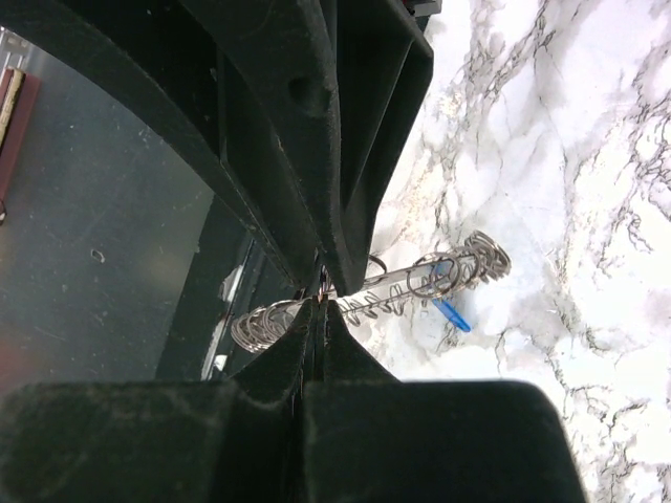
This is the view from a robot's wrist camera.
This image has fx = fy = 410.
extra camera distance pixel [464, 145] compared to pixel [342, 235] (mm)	220
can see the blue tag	True.
